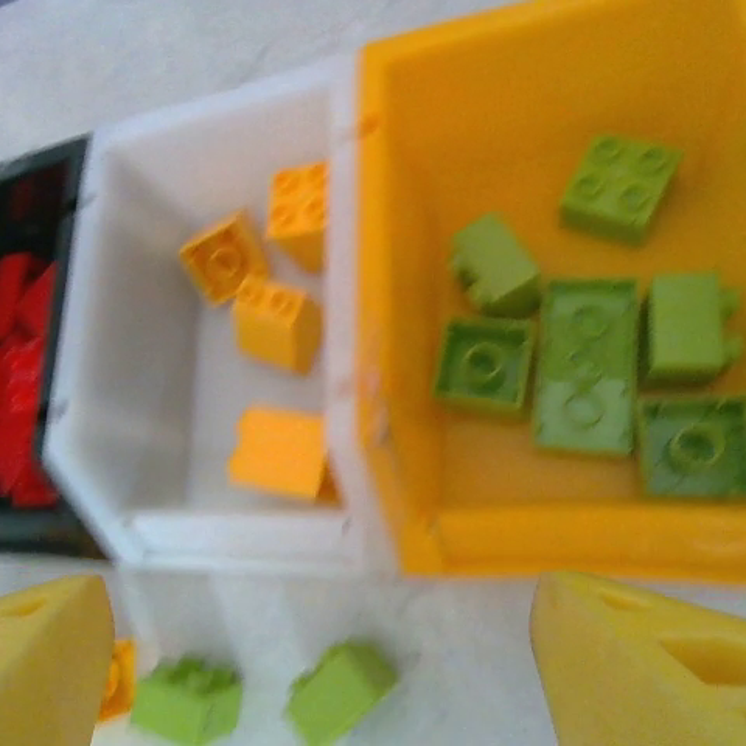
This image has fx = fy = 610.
1. Suppose the robot wants the orange bin at column 566, row 536 dead centre in its view. Should it rotate the camera left or right?
Options: left | right
right
2. Of left or right, which half of the picture contains the part of the white bin at column 154, row 411?
Options: right | left
left
